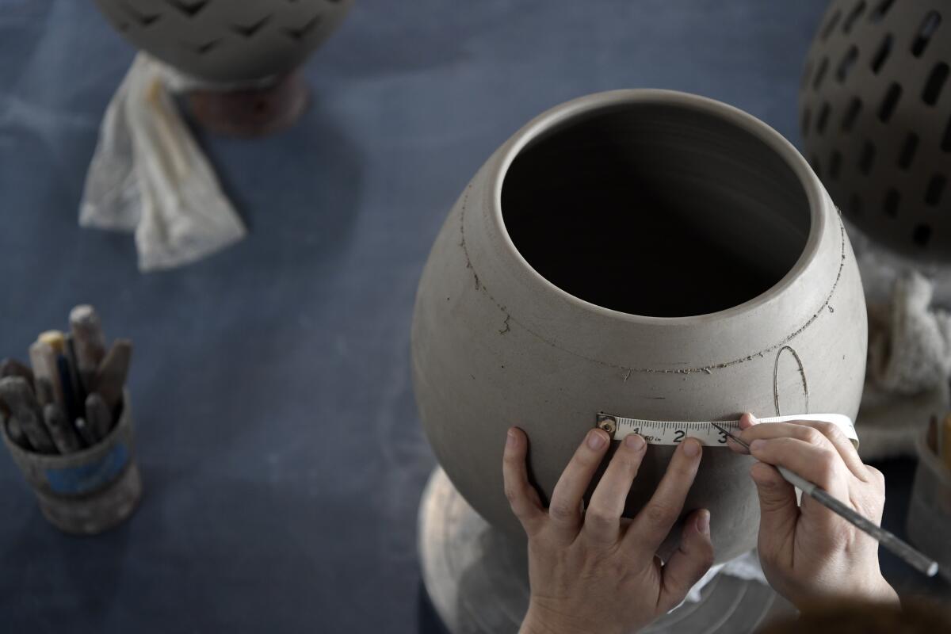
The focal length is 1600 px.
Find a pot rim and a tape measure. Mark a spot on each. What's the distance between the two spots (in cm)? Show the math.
Pot rim: at (685, 103), depth ≈ 101.5 cm
Tape measure: at (704, 429), depth ≈ 90.6 cm
Difference in the image plane ≈ 19.9 cm
Depth difference = 101.5 - 90.6 = 10.9 cm
Distance = √(difference in the image plane² + depth difference²) = √(19.9² + 10.9²) = 22.7 cm
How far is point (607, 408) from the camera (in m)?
0.910
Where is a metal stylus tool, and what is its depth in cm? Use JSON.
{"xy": [853, 516], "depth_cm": 84.5}
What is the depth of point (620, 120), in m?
1.046
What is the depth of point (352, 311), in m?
1.458
